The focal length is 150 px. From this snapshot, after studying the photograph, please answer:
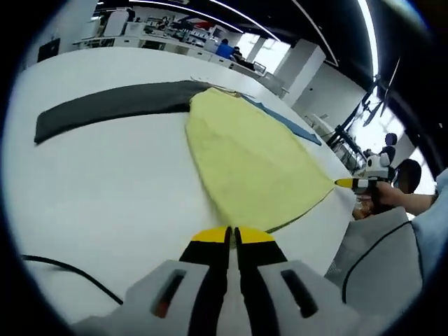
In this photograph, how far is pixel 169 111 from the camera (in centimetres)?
23.6

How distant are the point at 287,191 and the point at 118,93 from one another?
359mm

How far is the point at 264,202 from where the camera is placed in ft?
0.614

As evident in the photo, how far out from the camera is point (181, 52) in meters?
1.850

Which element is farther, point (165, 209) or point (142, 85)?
point (142, 85)

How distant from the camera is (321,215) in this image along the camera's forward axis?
0.764ft

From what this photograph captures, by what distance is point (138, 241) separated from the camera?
0.094m

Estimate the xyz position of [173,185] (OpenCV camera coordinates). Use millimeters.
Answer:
(-62, 22, 150)

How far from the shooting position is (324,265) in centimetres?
15.1

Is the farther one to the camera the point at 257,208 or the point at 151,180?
the point at 257,208

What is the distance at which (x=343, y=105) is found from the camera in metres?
3.423

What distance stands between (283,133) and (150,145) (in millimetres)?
355

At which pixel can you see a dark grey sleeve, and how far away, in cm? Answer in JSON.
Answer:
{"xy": [112, 105], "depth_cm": 17.2}

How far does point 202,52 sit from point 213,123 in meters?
2.317

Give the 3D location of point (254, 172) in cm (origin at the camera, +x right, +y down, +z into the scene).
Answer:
(3.4, 1.1, 21.8)

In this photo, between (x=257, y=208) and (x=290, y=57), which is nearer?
(x=257, y=208)

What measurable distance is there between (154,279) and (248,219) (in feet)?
0.406

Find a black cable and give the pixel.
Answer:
[79,271]

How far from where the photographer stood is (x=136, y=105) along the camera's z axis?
200 millimetres

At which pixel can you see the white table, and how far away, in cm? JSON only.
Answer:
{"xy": [105, 189], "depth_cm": 10.5}

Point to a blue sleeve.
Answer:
(283, 119)
